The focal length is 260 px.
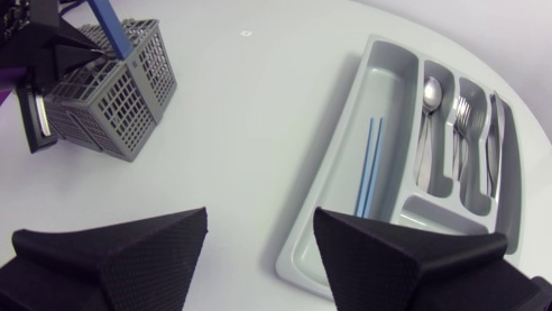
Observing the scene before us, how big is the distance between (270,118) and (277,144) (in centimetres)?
4.1

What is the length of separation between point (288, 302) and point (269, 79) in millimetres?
297

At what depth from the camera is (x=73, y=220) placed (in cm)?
24.5

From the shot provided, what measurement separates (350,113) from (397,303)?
0.778 feet

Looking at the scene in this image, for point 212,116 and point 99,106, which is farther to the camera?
point 212,116

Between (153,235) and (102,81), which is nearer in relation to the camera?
(153,235)

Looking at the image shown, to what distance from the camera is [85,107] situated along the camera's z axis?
192mm

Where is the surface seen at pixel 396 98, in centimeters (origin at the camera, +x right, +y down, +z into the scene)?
(18.4, -8.5, 35.0)

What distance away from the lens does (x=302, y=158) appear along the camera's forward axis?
298 mm

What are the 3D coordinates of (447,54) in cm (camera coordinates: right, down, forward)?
(37.6, -21.4, 43.2)

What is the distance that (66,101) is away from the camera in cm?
19.2

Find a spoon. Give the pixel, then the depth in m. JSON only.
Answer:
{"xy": [430, 94], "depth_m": 0.331}

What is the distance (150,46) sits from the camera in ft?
0.86

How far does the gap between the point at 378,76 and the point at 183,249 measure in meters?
0.39

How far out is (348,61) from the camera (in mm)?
396

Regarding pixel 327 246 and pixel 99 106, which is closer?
pixel 327 246

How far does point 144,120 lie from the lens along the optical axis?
291mm

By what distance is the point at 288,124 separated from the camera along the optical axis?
12.76 inches
